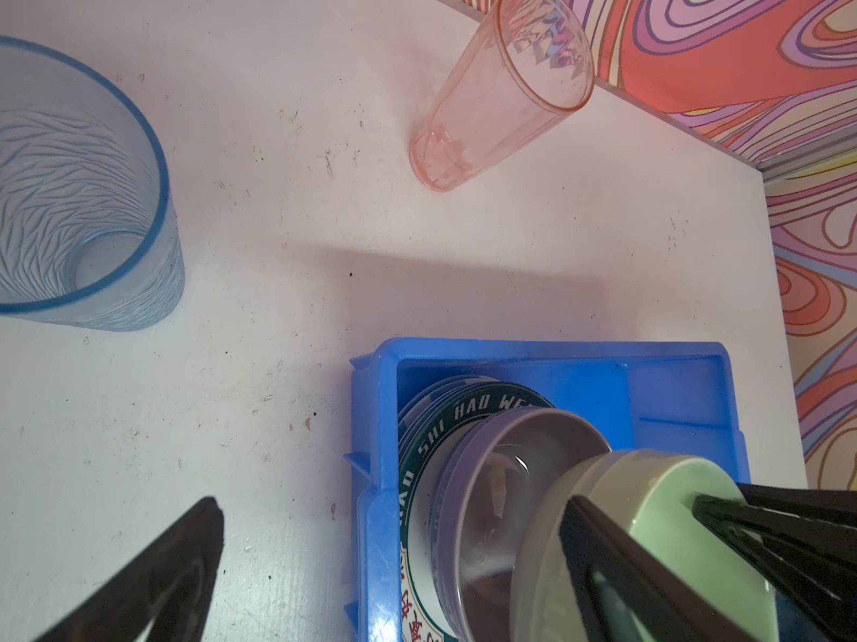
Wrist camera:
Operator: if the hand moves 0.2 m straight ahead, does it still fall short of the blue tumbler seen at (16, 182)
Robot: no
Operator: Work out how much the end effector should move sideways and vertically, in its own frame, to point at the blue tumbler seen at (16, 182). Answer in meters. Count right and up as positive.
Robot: [-0.169, 0.065]
